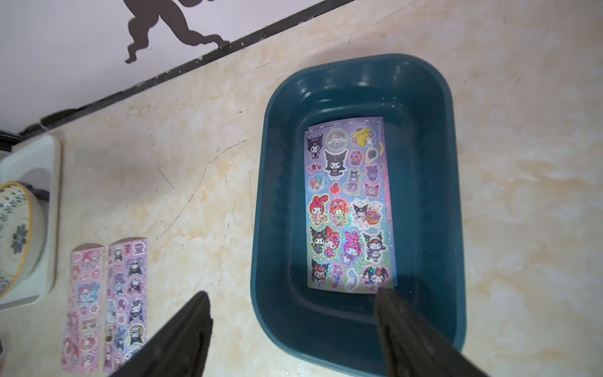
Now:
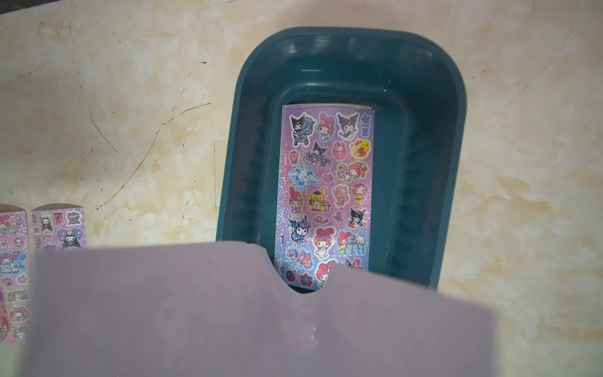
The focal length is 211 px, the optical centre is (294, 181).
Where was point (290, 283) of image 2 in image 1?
[320, 287]
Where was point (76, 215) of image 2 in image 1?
[141, 245]
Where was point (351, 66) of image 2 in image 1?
[354, 90]
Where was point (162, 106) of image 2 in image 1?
[209, 149]
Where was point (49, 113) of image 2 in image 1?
[129, 168]
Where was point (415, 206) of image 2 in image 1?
[432, 194]
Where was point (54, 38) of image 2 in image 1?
[137, 115]
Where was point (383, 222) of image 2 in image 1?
[406, 219]
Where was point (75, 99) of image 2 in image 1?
[148, 154]
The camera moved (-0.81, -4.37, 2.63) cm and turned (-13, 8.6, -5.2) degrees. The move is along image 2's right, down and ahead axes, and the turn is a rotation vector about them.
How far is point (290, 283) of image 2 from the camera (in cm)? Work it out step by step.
In image 1: (320, 287)
Lens distortion: small, but non-square pixels can throw off triangulation
Estimated depth ≈ 21.9 cm
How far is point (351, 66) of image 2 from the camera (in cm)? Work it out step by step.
In image 1: (354, 90)
Lens distortion: small, but non-square pixels can throw off triangulation
Estimated depth ≈ 18.8 cm
